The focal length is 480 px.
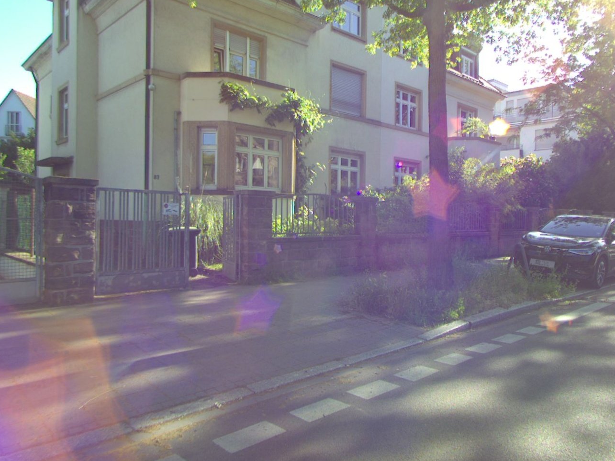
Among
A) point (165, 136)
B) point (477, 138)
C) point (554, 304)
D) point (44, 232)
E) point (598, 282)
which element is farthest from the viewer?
point (477, 138)

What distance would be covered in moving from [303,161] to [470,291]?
9653 millimetres

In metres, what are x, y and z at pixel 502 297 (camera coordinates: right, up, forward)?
(3.29, -1.08, 8.03)

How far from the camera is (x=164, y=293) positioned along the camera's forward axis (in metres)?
7.88

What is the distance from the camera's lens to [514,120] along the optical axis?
40549 mm

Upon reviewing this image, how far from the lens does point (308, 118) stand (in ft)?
49.5

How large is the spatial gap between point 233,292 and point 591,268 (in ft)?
25.5

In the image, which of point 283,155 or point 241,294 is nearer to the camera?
point 241,294

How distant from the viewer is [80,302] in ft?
23.2

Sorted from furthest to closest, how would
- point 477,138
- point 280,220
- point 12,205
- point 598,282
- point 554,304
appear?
point 477,138, point 280,220, point 598,282, point 12,205, point 554,304

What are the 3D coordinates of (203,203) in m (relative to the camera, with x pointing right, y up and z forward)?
(-2.87, 0.72, 13.14)

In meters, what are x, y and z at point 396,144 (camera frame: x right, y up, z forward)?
(3.88, 3.61, 20.51)

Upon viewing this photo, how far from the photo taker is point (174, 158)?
1350cm

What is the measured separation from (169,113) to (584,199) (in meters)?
23.4

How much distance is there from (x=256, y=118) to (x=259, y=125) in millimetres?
188

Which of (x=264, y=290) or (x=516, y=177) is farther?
(x=516, y=177)

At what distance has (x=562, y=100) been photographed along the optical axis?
17764 millimetres

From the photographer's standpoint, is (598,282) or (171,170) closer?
(598,282)

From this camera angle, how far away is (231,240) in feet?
32.0

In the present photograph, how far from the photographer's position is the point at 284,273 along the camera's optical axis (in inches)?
388

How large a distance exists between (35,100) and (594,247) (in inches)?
905

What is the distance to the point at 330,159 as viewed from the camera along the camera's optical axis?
1778cm

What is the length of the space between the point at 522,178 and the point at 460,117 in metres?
4.61
